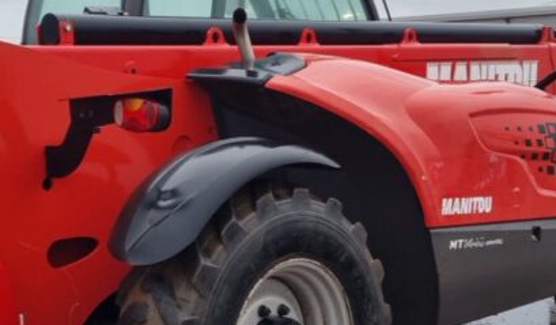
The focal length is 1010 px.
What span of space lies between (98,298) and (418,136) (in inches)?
52.6

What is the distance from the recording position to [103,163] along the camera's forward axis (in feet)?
11.2

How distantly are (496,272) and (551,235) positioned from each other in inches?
16.6

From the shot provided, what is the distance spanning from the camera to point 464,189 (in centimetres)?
399

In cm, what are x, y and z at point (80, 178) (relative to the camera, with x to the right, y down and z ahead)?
(-66, 5, 336)

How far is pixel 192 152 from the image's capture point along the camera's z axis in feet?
11.1

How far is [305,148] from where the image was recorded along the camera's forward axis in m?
3.55

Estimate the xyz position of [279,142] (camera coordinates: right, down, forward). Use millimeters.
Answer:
(5, -74, 3653)

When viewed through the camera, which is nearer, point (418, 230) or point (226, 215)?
point (226, 215)

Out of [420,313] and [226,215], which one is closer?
[226,215]

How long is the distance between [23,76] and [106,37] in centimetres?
51

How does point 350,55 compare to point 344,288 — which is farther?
point 350,55

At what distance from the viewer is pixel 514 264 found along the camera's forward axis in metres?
4.23

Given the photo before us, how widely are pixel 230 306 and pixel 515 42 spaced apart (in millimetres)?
3004

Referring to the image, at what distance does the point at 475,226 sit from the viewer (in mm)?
4029

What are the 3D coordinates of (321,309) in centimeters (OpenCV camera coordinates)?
(16, 53, 361)

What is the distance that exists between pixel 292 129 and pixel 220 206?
0.71 meters

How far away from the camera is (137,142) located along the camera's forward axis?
352cm

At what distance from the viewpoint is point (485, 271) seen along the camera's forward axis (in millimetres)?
4094

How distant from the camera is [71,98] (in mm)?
3311

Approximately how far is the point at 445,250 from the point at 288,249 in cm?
82
